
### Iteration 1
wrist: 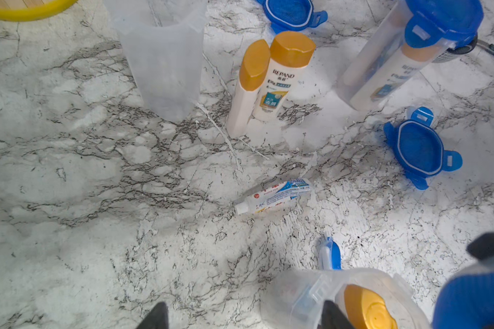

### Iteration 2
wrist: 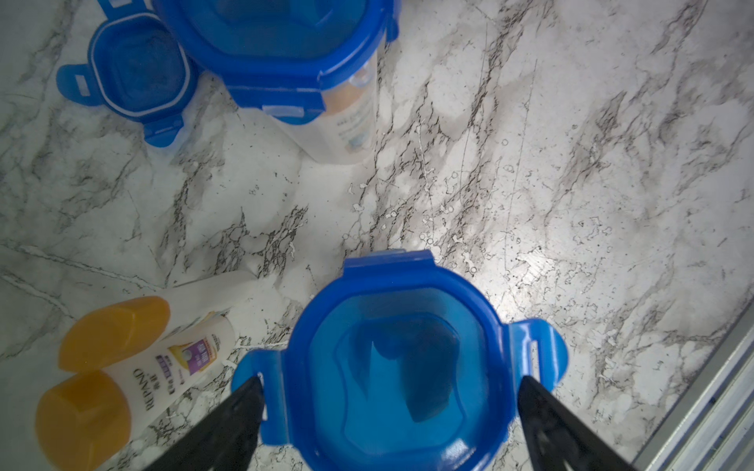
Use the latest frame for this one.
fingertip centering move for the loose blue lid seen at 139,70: Left: 20.1 cm, up: 10.7 cm.
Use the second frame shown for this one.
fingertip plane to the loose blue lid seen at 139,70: 18.9 cm.
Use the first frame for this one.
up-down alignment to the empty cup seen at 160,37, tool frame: Up: 9.1 cm.
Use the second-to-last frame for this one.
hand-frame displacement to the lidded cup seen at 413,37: Right: 17.4 cm, up: 9.1 cm, forward: 21.4 cm.
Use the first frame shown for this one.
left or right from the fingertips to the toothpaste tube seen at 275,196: Right.
